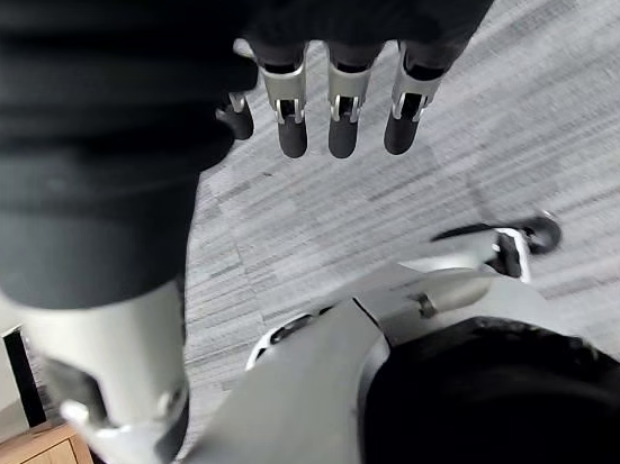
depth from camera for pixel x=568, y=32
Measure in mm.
473 mm
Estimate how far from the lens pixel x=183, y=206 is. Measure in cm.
6.4 cm
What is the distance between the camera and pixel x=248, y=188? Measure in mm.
693 mm
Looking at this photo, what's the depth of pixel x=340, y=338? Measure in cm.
12.8 cm
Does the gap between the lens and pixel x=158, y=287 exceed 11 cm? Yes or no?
no
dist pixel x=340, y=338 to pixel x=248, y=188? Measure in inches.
23.5 in
